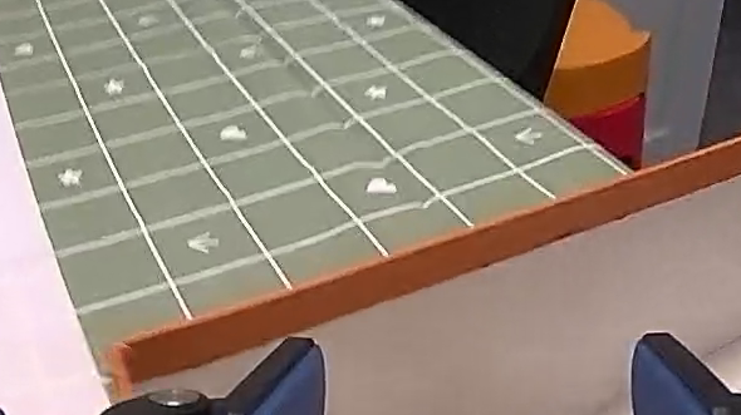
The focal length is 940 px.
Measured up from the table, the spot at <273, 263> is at 0.000 m.
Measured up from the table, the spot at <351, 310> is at 0.103 m.
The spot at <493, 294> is 0.089 m above the table.
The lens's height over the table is 0.282 m.
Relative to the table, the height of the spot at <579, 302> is 0.070 m.
